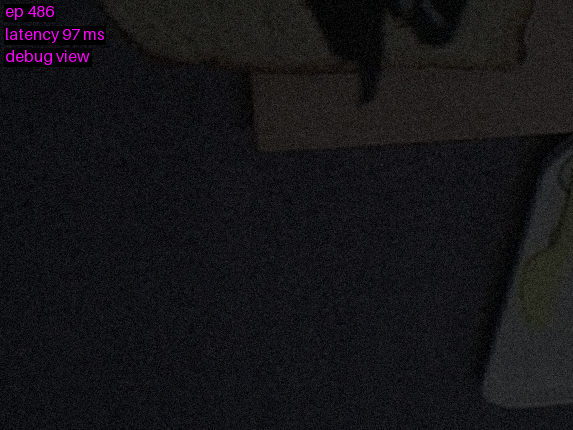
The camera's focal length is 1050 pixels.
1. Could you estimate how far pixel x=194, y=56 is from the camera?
~35.6 centimeters.
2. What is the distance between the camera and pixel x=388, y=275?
~53.5 centimeters.
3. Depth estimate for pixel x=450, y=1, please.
~9.9 centimeters.
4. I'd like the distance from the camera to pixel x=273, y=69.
~36.2 centimeters.
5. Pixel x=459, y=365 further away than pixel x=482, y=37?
Yes.
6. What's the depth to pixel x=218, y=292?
~53.7 centimeters.
